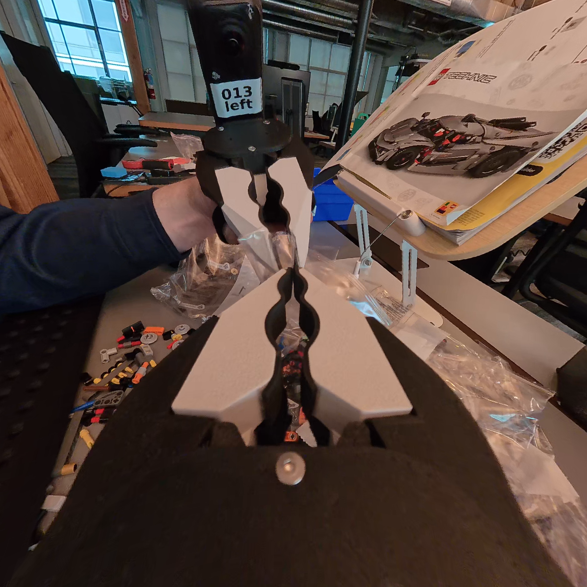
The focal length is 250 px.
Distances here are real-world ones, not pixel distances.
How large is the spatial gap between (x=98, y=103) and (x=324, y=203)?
583.1 centimetres

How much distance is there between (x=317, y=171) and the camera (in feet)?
2.712

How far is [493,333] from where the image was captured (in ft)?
1.312

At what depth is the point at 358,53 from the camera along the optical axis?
90.7 cm

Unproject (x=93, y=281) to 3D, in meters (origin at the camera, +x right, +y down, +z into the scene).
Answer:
(-0.244, -0.015, 0.308)

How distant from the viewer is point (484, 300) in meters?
0.475

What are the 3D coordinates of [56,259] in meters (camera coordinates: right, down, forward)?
(-0.263, -0.038, 0.278)

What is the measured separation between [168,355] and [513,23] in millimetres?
599

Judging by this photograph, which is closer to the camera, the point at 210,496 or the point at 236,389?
the point at 210,496

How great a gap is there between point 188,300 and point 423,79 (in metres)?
0.567

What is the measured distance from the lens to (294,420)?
0.774 ft

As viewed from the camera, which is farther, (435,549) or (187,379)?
(187,379)

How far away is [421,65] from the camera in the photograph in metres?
1.797

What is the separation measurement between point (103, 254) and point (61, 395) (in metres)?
0.151

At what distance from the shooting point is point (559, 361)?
361mm

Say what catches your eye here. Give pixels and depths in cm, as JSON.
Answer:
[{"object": "instruction booklet", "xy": [465, 138], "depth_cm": 27.8}, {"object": "tilted wooden stand", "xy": [500, 239], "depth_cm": 21.6}]

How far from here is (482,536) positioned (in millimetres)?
42

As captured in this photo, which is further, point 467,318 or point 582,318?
point 582,318
